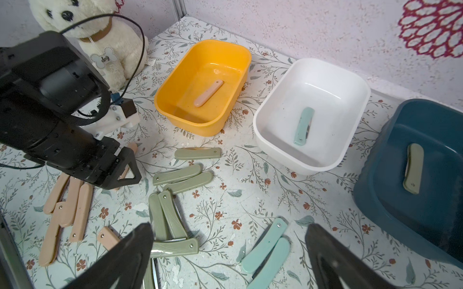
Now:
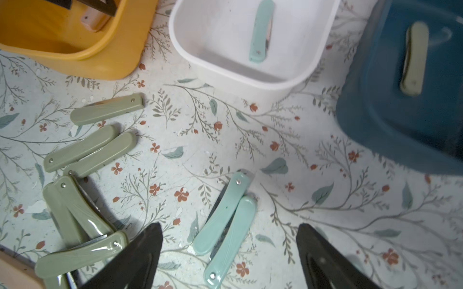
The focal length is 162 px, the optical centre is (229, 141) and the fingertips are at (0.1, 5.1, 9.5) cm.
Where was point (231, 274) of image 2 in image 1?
out of view
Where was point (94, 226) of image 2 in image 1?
[177, 230]
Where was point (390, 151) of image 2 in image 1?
[392, 231]
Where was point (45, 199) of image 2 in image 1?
[148, 203]
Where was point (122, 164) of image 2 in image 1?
[200, 192]
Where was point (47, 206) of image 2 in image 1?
[148, 208]
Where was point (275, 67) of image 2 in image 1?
[311, 152]
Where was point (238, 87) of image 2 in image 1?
[284, 160]
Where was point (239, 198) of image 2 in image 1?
[278, 237]
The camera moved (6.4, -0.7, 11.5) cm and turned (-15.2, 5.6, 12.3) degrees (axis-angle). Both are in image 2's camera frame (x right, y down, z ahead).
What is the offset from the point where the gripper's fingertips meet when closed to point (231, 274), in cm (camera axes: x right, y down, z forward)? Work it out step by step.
Same point in image 1: out of view, so can't triangulate
Estimated depth ~ 18.5 cm
Right of the camera ~ 0.2 cm
Down from the camera ~ 14.2 cm
From the fingertips = (right, down, depth) - fingertips = (0.2, 14.2, 18.5) - (0.1, 5.1, 9.5) = (0.1, 9.1, 9.0) cm
Would closing now pinch that exact spot? no
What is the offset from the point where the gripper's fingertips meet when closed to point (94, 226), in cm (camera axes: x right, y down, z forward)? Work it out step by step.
Same point in image 1: (177, 230)
Lens distortion: small
With the camera's turn undone = (177, 230) rotated by (15.2, -5.6, -12.3) degrees = (180, 192)
Parallax in x = 180 - 94 = 86 px
Pixels from centre = 180 - 229 = -49 px
Depth = (focal length * move right - pixels from centre * move ahead) / parallax = (162 * 6.4 - (-49) * 11.5) / 86 = (1036.8 - (-563.5)) / 86 = 1600.3 / 86 = 18.6 cm
Right of the camera ~ -15.5 cm
Down from the camera ~ 9.2 cm
From the fingertips = (right, down, depth) - fingertips = (-15.5, 9.2, 18.6) - (0.1, 5.1, 9.5) = (-15.6, 4.1, 9.1) cm
Would closing now pinch that exact spot? no
